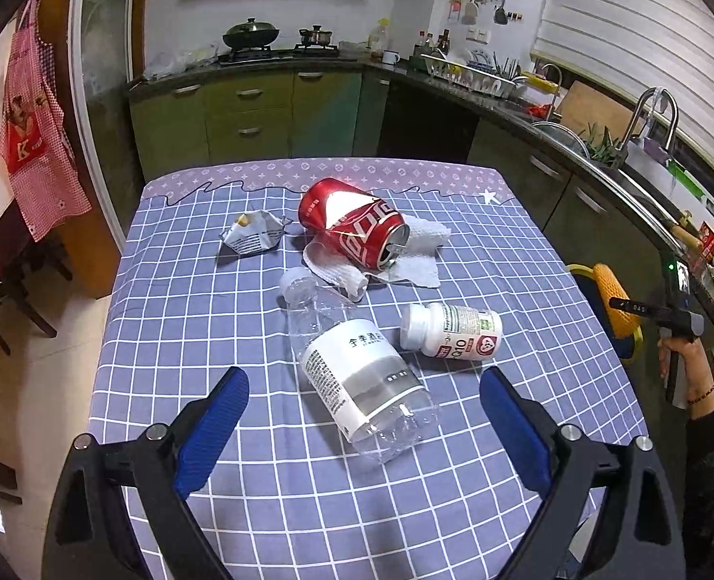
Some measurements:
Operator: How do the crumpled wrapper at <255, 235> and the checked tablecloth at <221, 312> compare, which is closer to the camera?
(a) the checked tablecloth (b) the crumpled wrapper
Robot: a
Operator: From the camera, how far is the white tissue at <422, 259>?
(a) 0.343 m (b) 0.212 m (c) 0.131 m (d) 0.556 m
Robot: a
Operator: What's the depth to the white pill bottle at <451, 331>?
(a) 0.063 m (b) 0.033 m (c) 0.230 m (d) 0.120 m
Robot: c
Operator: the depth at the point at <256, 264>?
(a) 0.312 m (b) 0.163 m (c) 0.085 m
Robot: a
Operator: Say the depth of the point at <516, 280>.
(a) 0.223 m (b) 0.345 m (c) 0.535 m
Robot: b
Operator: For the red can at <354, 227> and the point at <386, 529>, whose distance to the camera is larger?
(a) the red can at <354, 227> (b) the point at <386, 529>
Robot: a
